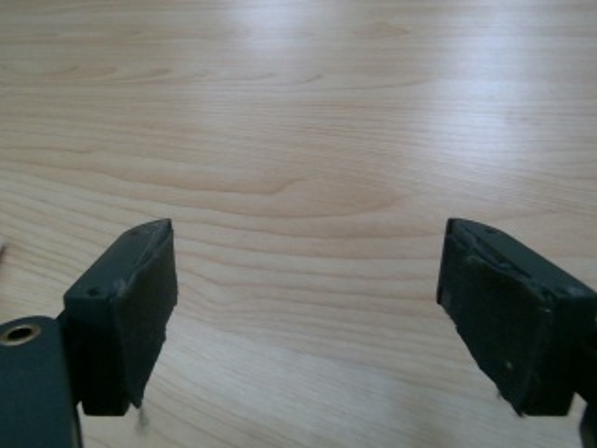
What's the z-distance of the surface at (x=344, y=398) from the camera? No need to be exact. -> Approximately 13 cm.
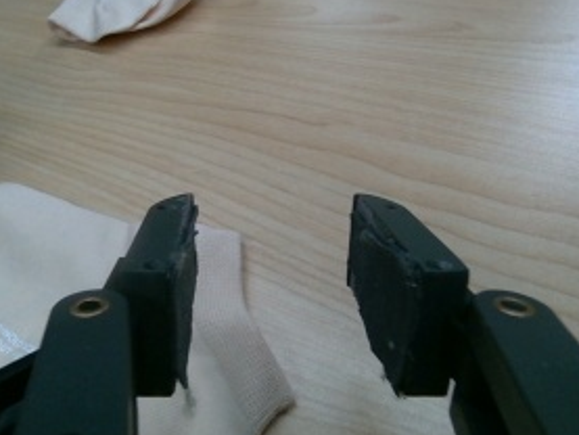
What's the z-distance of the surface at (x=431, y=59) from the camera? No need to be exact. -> Approximately 23 cm.
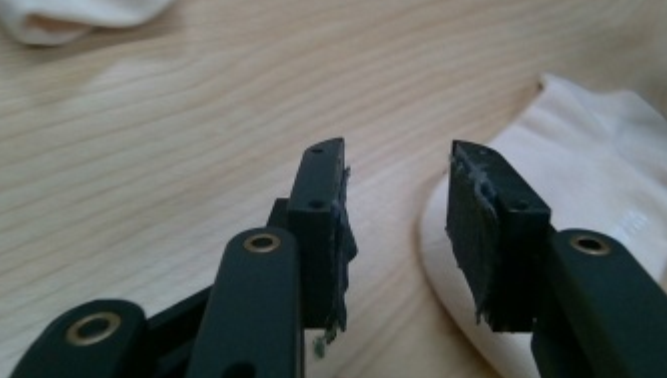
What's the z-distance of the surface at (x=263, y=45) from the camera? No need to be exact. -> Approximately 18 cm.
